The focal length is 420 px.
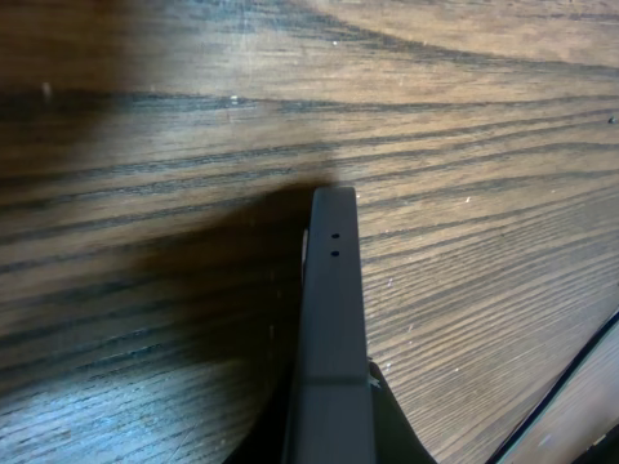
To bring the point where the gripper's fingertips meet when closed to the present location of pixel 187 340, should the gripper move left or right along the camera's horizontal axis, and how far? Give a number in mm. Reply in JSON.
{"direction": "left", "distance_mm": 30}

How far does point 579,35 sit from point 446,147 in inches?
1.79

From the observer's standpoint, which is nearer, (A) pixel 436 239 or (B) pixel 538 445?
(A) pixel 436 239

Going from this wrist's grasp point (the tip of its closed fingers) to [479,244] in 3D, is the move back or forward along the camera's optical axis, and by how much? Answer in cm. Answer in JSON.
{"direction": "forward", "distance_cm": 2.4}

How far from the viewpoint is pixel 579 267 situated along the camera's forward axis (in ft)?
0.540

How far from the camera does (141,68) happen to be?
0.058m

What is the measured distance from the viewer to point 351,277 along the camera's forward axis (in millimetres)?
65

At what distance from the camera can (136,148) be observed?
63 millimetres

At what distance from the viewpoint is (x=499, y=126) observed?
99mm

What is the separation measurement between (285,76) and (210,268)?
3.7 cm

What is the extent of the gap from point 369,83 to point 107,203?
48 millimetres

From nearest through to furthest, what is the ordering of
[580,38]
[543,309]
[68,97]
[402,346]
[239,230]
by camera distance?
[68,97] → [239,230] → [580,38] → [402,346] → [543,309]

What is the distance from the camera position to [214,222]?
0.074 m

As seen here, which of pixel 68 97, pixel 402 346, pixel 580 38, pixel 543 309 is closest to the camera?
pixel 68 97

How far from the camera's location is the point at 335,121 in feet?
0.250

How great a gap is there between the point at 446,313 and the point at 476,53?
78 millimetres

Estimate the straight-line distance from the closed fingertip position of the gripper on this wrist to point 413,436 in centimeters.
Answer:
3.6

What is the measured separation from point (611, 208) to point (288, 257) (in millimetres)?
140

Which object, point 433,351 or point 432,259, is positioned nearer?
point 432,259

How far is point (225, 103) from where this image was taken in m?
0.066

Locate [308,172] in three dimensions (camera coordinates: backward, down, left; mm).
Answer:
(-79, -11, 0)

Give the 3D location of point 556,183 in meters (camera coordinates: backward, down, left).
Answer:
(-0.125, -0.015, -0.077)

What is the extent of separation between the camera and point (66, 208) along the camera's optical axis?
0.062 meters

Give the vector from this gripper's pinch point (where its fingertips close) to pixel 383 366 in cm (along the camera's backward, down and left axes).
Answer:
(-3.0, 0.7, -1.6)

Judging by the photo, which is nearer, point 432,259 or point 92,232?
point 92,232

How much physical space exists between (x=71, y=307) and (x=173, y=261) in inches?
0.66

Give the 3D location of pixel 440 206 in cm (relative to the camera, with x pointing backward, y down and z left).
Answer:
(-10.2, -0.6, -3.3)
